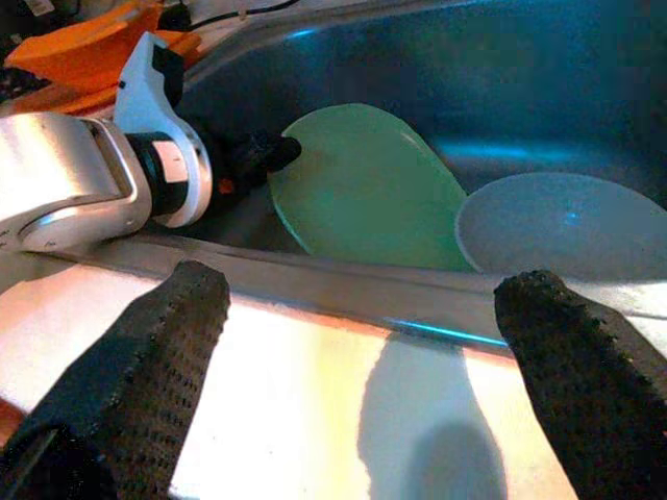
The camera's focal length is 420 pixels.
Seen from the camera, of the surface at [174, 131] and the surface at [427, 18] the further one is the surface at [427, 18].
Checking the surface at [192, 267] against the surface at [178, 140], the farther from the camera turns out to be the surface at [178, 140].
In this image, the depth of the surface at [142, 247] is roughly 9 inches.
As the crow flies, the surface at [352, 250] to the surface at [548, 209] is 7 inches.
A string stretched from the surface at [174, 131] to the surface at [427, 18] would measure 11 inches.
The estimated depth of the surface at [352, 250] from the camera is 13 inches.
